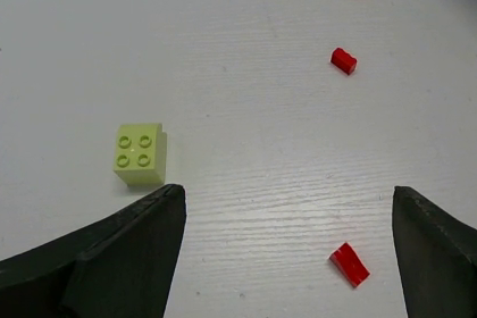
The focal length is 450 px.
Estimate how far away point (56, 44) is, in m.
0.432
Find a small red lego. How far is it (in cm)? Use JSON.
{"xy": [345, 259], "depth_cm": 35.8}
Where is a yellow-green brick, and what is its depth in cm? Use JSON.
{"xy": [141, 145], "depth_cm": 35.4}
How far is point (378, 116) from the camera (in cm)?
42.4
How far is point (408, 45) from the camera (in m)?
0.458
